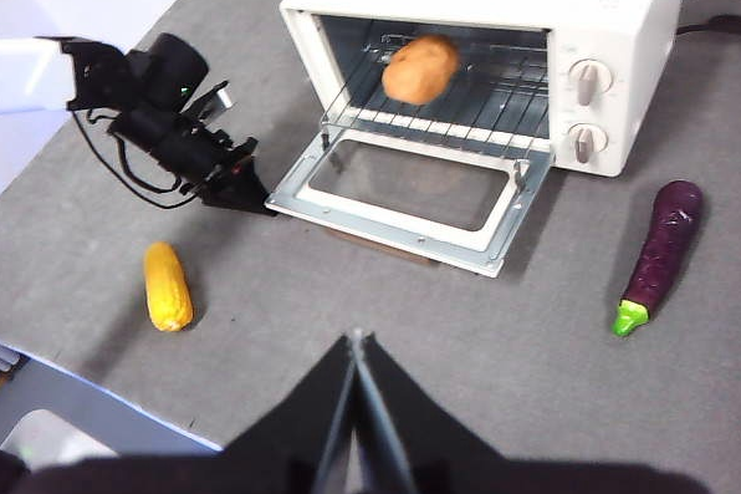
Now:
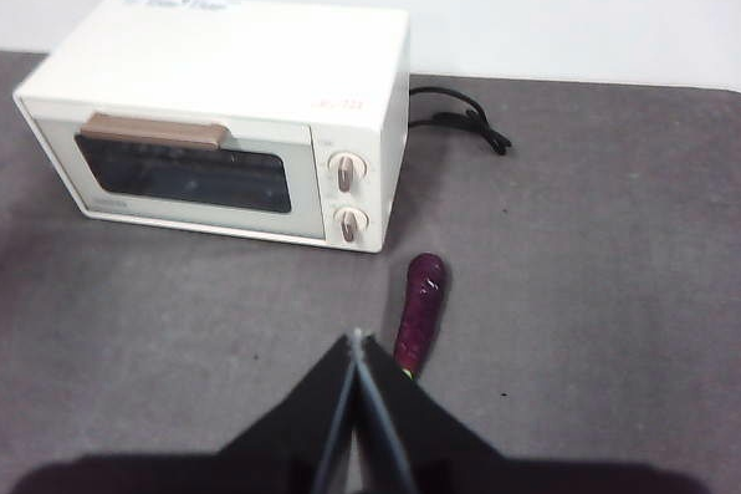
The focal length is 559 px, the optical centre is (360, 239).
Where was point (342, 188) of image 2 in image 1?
[582, 101]
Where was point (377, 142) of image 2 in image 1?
[630, 48]
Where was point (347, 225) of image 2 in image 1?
[582, 144]
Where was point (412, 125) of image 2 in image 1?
[681, 31]
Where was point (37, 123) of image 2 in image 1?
[299, 34]
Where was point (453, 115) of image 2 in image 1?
[736, 17]
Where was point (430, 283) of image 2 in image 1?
[683, 214]
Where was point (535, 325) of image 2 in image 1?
out of view
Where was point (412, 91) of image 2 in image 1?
out of view
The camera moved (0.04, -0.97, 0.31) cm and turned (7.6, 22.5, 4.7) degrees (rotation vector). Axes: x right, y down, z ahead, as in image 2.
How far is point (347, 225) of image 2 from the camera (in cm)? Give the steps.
In image 1: (582, 144)
Lens distortion: small
With the camera's turn undone = (582, 144) rotated by (-7.6, -22.5, -4.7) degrees = (346, 216)
Shift in y = 216 - 225 = -9 px, too small to triangulate
Estimated depth ≈ 57.7 cm
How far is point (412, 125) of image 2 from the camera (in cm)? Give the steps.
In image 1: (681, 31)
Lens distortion: small
With the camera's turn undone = (681, 31) rotated by (-7.6, -22.5, -4.7) degrees = (414, 119)
Shift in y = 119 - 125 = -6 px, too small to triangulate
Estimated depth ≈ 81.3 cm
